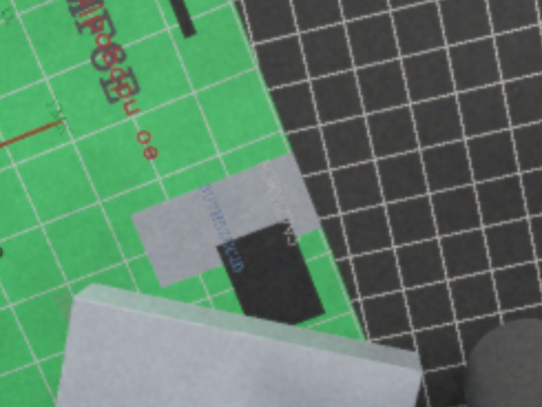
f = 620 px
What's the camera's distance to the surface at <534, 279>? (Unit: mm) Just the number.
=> 233
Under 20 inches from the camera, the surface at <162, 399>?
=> yes
